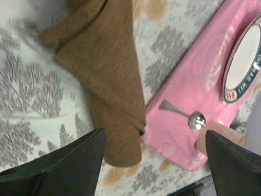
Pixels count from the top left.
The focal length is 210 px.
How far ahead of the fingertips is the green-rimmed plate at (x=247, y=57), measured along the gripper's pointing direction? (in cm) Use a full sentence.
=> Counting only the direction the gripper points, the green-rimmed plate at (x=247, y=57) is ahead of the jaw tips by 31.8 cm.
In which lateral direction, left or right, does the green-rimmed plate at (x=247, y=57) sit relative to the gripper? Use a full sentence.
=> In the photo, the green-rimmed plate at (x=247, y=57) is found to the right of the gripper.
